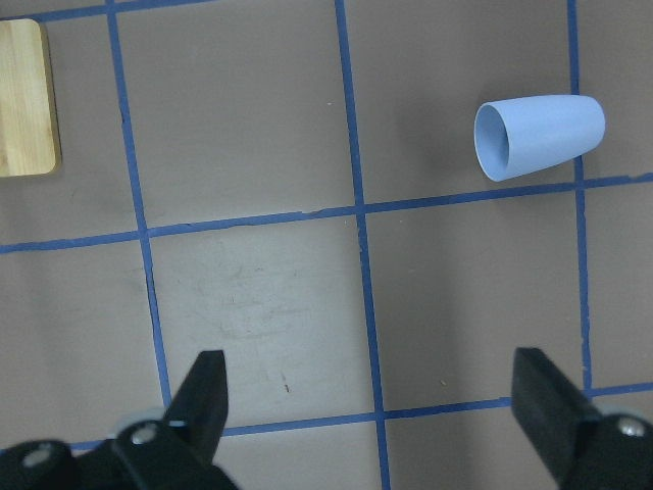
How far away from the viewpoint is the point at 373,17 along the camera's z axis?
514 millimetres

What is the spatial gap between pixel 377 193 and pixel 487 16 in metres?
0.23

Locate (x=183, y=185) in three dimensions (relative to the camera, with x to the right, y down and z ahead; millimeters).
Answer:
(-161, -68, 521)

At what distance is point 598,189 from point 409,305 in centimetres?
24.8

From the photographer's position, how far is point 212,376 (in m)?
0.12

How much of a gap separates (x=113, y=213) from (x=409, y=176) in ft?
1.08

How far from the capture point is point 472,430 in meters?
0.54

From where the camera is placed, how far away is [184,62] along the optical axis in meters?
0.51

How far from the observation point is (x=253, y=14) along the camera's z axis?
1.681ft

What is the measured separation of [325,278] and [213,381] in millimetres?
403

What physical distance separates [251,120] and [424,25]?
216mm

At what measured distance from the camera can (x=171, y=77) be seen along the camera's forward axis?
0.52 m

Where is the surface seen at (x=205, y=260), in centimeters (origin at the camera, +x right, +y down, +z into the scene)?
(-13.7, 1.6, 52.5)

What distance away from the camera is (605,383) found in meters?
0.54

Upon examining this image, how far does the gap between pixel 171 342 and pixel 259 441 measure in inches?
5.88

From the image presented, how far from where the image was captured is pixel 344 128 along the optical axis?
520 millimetres

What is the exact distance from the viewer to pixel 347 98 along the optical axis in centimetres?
51.8

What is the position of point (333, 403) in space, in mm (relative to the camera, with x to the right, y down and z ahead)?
(4, 177, 533)
